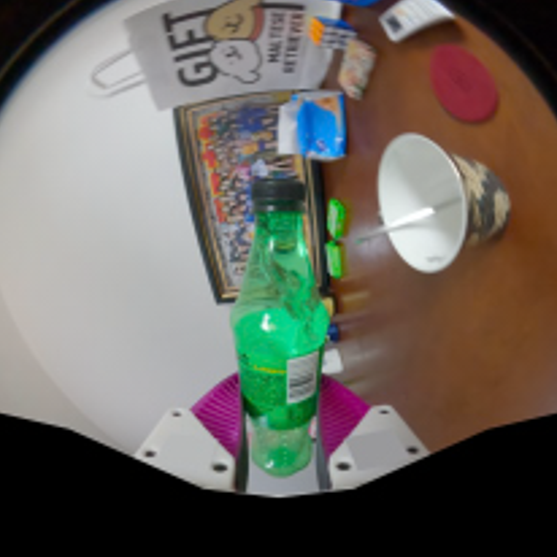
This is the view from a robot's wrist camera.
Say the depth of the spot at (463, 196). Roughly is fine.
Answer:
Relative to the camera, the spot at (463, 196) sits at a depth of 9 centimeters.
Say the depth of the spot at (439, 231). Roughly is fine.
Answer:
Relative to the camera, the spot at (439, 231) sits at a depth of 15 centimeters.
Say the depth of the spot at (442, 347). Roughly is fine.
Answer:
Relative to the camera, the spot at (442, 347) sits at a depth of 23 centimeters.
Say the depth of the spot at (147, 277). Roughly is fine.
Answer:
Relative to the camera, the spot at (147, 277) sits at a depth of 71 centimeters.
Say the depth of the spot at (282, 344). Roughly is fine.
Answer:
Relative to the camera, the spot at (282, 344) sits at a depth of 10 centimeters.
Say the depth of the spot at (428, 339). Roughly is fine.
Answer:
Relative to the camera, the spot at (428, 339) sits at a depth of 26 centimeters.
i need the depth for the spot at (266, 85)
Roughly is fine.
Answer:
From where the picture was taken, the spot at (266, 85) is about 36 centimeters away.
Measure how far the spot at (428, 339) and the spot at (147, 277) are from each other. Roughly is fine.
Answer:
The Euclidean distance from the spot at (428, 339) to the spot at (147, 277) measures 79 centimeters.
